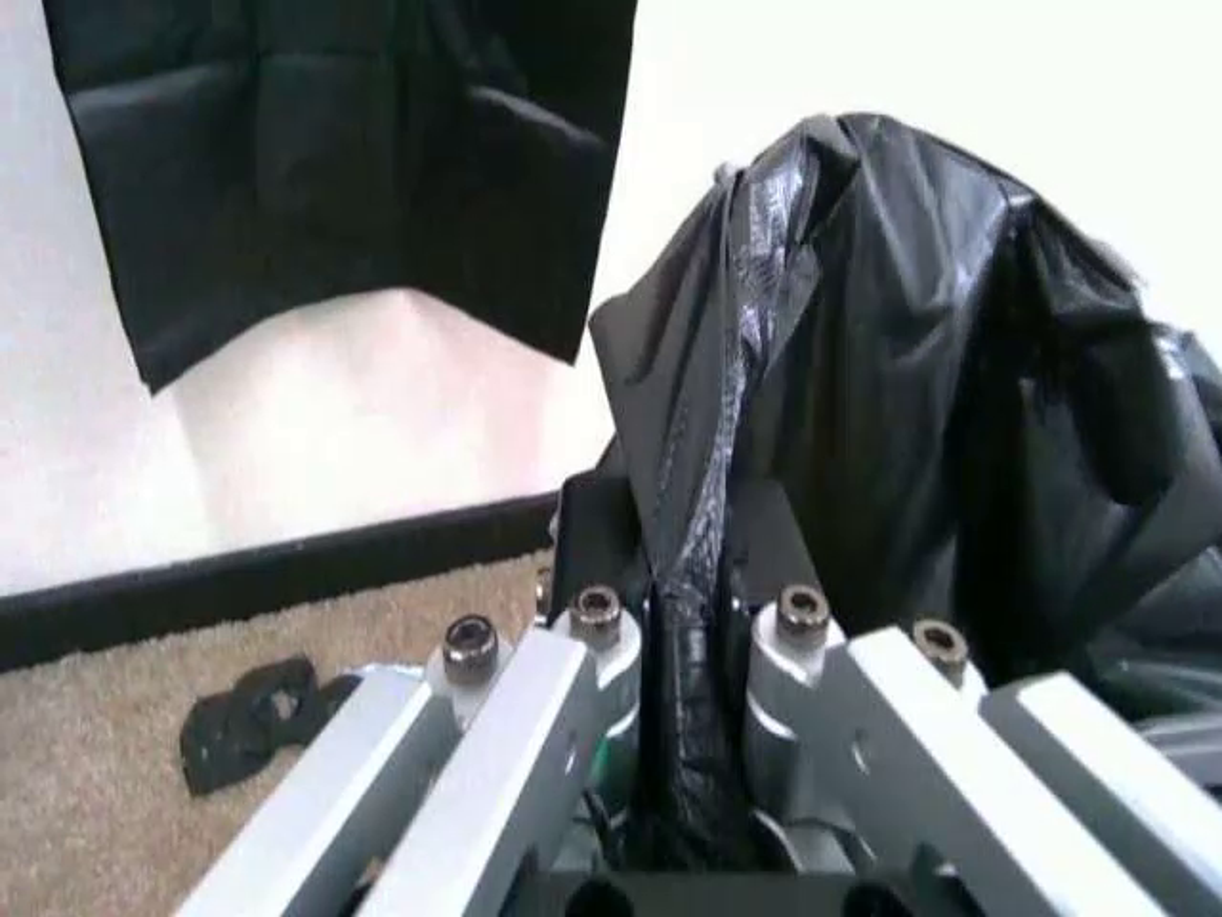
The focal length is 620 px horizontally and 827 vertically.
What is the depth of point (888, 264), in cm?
14.0
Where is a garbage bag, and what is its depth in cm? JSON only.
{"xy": [287, 153], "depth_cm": 34.1}
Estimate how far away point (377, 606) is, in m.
0.532
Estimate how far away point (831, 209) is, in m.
0.137
